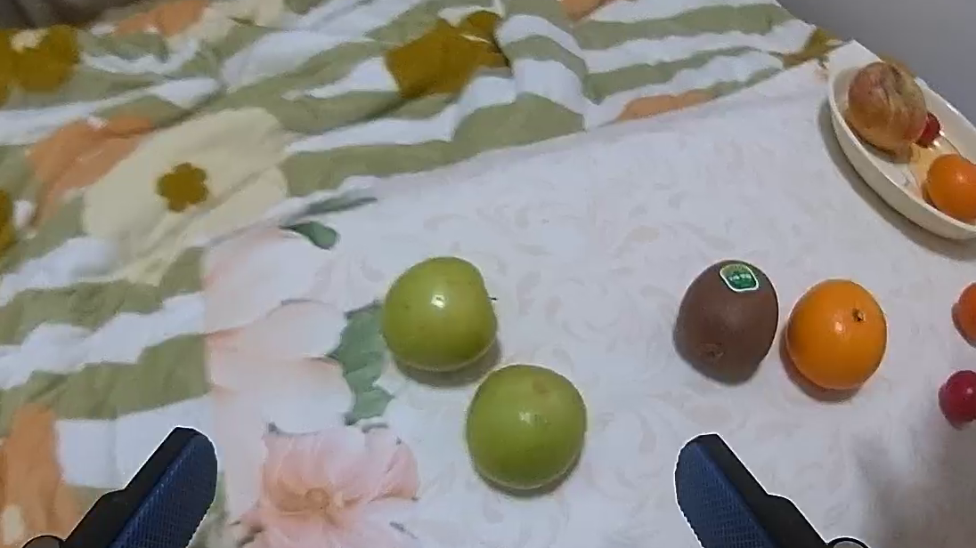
Range to the green apple located at x=524, y=415?
20.9 centimetres
Range to the orange located at x=835, y=338?
21.7 centimetres
Range to the striped quilt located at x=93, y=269?
55.8 centimetres
